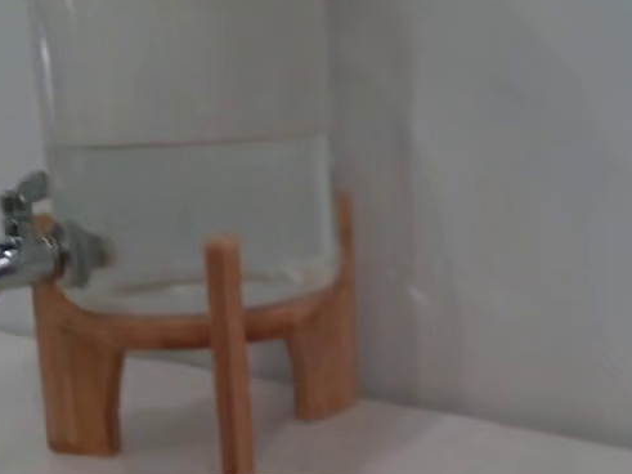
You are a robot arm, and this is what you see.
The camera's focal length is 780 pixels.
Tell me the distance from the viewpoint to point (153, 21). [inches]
Its depth is about 14.3 in.
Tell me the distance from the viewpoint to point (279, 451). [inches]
Its depth is about 18.4 in.
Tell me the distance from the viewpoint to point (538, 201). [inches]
Its depth is about 17.6 in.
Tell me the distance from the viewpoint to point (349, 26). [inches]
Its depth is about 19.1 in.
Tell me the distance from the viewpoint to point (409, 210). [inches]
Its depth is about 19.3 in.
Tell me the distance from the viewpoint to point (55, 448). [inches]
Its depth is about 18.9 in.
